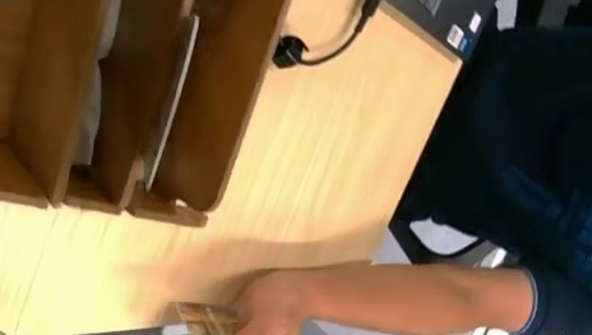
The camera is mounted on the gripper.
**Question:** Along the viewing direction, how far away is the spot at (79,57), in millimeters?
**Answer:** 189 mm

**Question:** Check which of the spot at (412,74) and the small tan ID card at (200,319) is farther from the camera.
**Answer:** the spot at (412,74)

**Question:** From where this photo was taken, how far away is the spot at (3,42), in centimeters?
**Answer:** 21.6 cm

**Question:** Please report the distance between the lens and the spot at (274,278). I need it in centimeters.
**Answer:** 49.4 cm

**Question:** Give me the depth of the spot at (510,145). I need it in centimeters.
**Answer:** 68.2 cm

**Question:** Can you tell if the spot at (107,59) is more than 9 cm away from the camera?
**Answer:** yes

